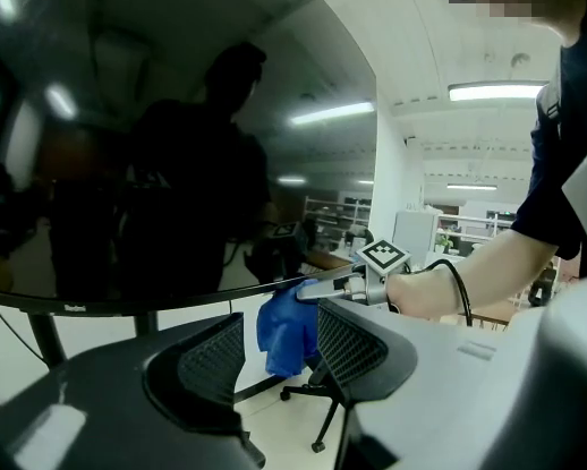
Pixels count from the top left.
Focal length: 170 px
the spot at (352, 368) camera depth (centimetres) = 6.8
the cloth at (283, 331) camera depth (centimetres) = 22.4
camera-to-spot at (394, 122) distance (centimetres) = 198.6
